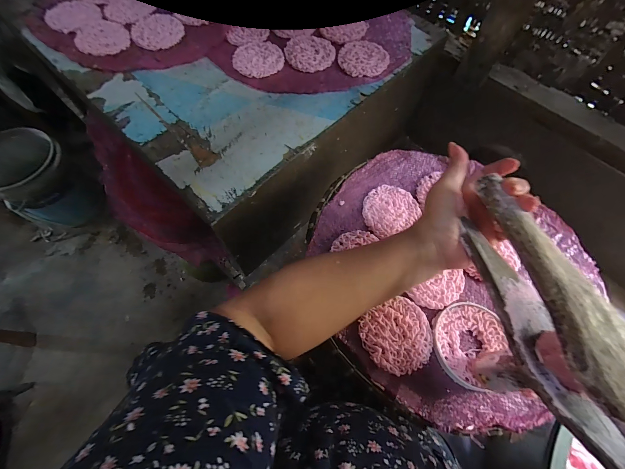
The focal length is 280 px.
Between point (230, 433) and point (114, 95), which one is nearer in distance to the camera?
point (230, 433)

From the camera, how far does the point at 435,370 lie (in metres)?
0.291

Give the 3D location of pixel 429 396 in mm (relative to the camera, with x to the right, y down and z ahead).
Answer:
(120, 165, 281)

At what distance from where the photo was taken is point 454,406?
277mm

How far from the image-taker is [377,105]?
1.487 ft

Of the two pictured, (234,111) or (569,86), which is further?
(569,86)

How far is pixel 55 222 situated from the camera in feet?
4.175

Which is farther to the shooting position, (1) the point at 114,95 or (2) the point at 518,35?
(2) the point at 518,35

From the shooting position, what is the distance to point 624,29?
480 millimetres

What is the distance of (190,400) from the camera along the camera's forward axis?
14.8cm

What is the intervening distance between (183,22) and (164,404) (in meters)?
0.555

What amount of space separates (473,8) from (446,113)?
247 mm

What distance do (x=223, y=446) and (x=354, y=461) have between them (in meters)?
0.102

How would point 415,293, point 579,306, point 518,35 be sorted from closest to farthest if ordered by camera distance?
point 579,306
point 415,293
point 518,35

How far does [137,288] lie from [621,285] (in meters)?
1.618

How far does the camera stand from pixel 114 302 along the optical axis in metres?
1.271

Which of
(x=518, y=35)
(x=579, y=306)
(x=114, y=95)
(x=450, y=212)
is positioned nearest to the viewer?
(x=579, y=306)

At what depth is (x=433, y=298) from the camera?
1.055 feet

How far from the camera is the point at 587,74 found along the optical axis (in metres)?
0.547

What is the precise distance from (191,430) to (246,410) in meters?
0.031

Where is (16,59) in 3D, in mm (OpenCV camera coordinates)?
(-1097, -647, 1020)

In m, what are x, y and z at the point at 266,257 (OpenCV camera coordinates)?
(-0.093, 0.047, 0.560)

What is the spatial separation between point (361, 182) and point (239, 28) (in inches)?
13.15
